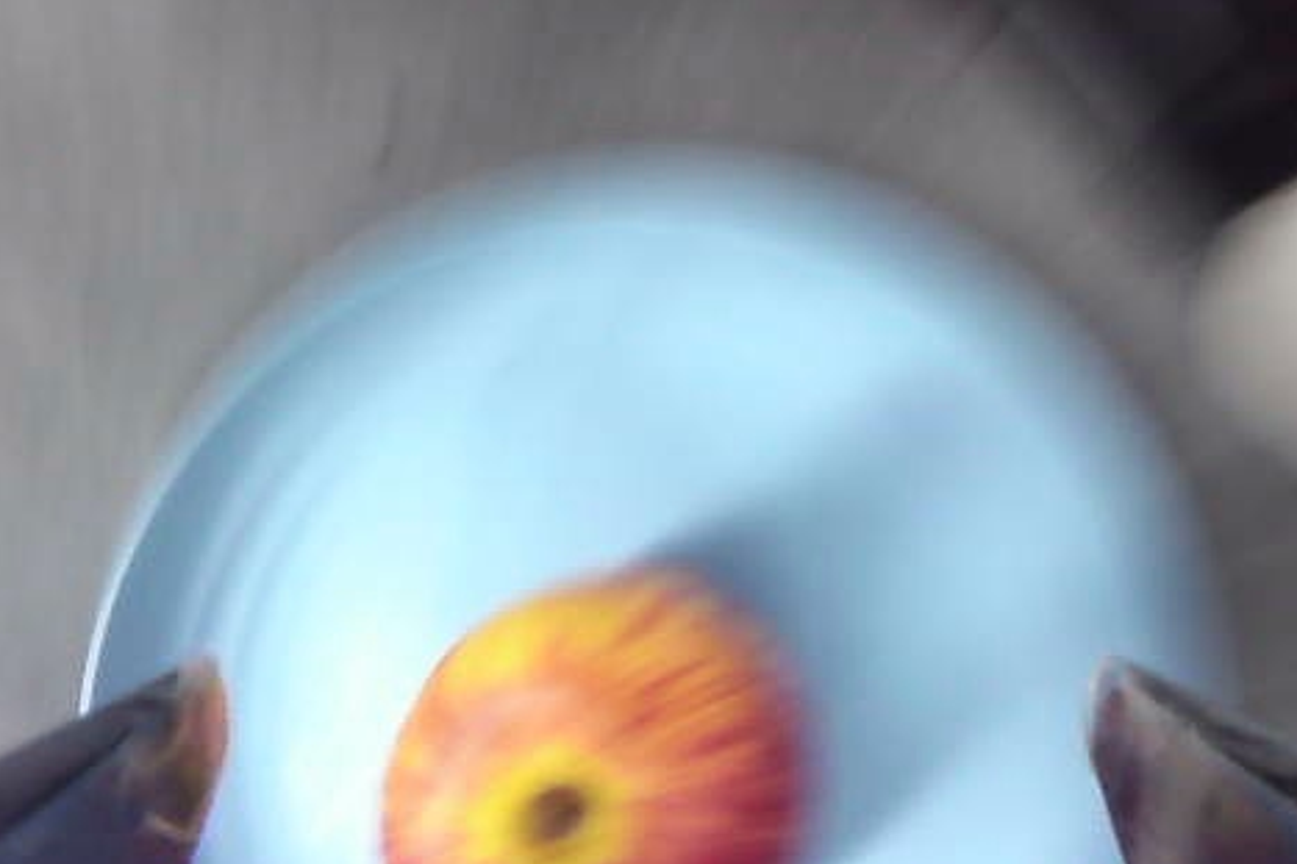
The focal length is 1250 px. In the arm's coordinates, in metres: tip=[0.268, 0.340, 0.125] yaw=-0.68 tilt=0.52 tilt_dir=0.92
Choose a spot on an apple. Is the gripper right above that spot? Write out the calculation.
Apple: at (598, 773)
Going straight down, the gripper lands at: (668, 681)
Offset right in the image ~ -0.010 m
Offset up in the image ~ -0.013 m
Image right, in the arm's axes = (cos(yaw), sin(yaw)) = (cos(-0.68), sin(-0.68)) = (0.778, -0.629)
Image up, in the arm's axes = (-sin(yaw), cos(yaw)) = (0.629, 0.778)
Move = offset right * image right + offset up * image up = -0.010 * (0.778, -0.629) + (-0.013) * (0.629, 0.778) = (-0.016, -0.004) m
Goal = tip + move = (0.268, 0.340) + (-0.016, -0.004) = (0.252, 0.336) m
Distance to move = sqrt((-0.016)**2 + (-0.004)**2) = 0.016 m
Lined up (within 0.02 m)? 0.016 < 0.02, so yes
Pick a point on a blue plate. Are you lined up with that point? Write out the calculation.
Blue plate: at (584, 365)
Going straight down, the gripper lands at: (668, 681)
Offset right in the image ~ -0.019 m
Offset up in the image ~ 0.060 m
Image right, in the arm's axes = (cos(yaw), sin(yaw)) = (cos(-0.68), sin(-0.68)) = (0.778, -0.629)
Image up, in the arm's axes = (-sin(yaw), cos(yaw)) = (0.629, 0.778)
Move = offset right * image right + offset up * image up = -0.019 * (0.778, -0.629) + 0.060 * (0.629, 0.778) = (0.023, 0.059) m
Goal = tip + move = (0.268, 0.340) + (0.023, 0.059) = (0.291, 0.399) m
Distance to move = sqrt(0.023**2 + 0.059**2) = 0.063 m
Lined up (within 0.02 m)? 0.063 >= 0.02, so no
